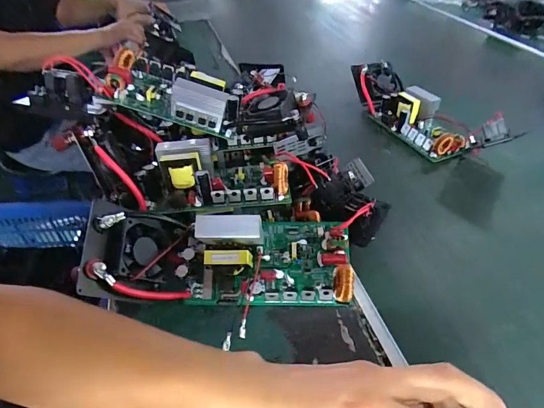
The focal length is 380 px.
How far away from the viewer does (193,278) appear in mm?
431

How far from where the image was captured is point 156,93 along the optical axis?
526 millimetres

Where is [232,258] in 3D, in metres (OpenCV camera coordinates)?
(-0.041, 0.057, 0.391)

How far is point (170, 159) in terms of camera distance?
469 millimetres

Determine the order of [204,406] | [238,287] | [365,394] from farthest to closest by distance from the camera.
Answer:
[238,287], [204,406], [365,394]

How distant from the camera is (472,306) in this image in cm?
57.1

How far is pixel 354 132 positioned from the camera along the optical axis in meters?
0.784

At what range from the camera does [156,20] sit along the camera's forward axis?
1.021 metres

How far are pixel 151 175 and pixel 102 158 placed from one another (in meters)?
0.064

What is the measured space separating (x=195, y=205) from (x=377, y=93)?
51.3cm

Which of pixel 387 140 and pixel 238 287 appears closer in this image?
pixel 238 287

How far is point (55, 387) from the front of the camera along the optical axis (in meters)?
0.276

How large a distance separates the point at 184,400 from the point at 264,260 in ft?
0.645

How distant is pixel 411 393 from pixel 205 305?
0.852 ft

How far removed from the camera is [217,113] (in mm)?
500

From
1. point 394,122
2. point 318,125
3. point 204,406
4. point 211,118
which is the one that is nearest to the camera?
point 204,406

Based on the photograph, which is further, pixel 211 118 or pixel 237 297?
pixel 211 118

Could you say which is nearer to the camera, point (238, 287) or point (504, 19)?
point (238, 287)

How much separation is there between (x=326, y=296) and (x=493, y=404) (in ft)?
0.693

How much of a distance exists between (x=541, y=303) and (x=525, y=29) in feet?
2.846

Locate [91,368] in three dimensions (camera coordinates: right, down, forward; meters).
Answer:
(-0.129, 0.118, 0.271)

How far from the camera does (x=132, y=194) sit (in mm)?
464

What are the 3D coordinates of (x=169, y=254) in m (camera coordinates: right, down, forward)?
(-0.115, 0.057, 0.423)
